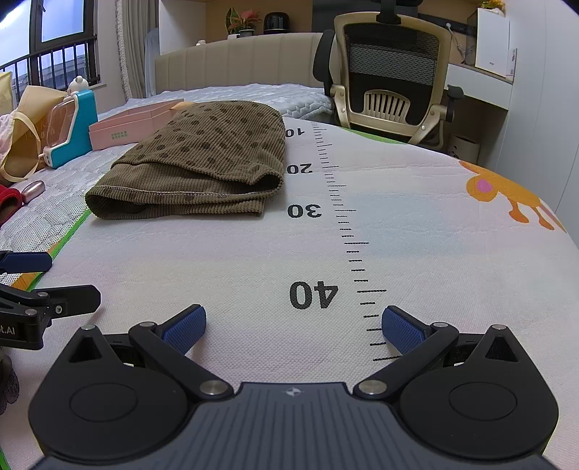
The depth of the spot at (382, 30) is 28.3 in.
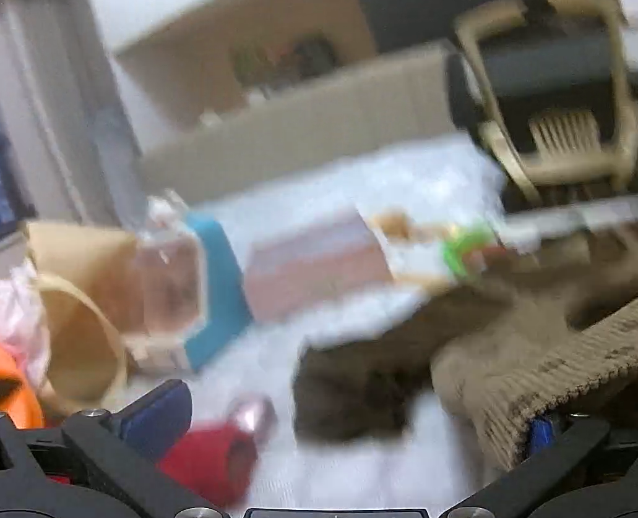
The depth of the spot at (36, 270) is 21.0 in.
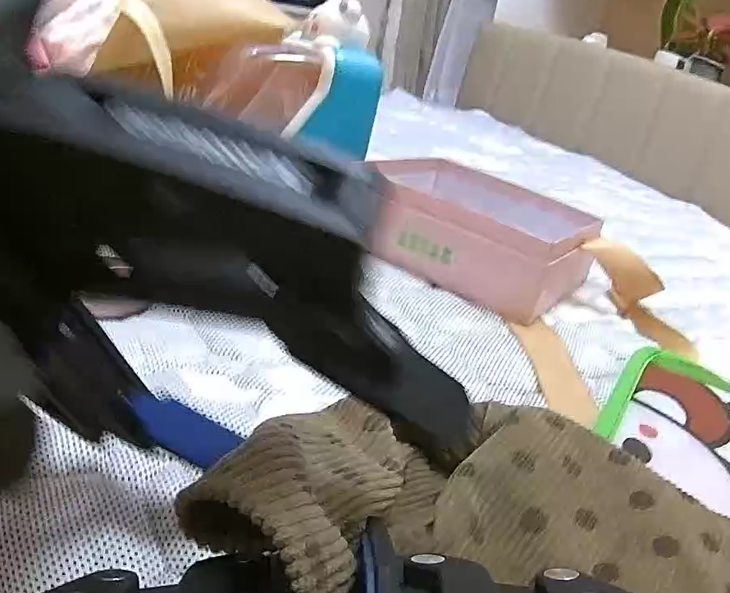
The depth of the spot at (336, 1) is 20.5 in.
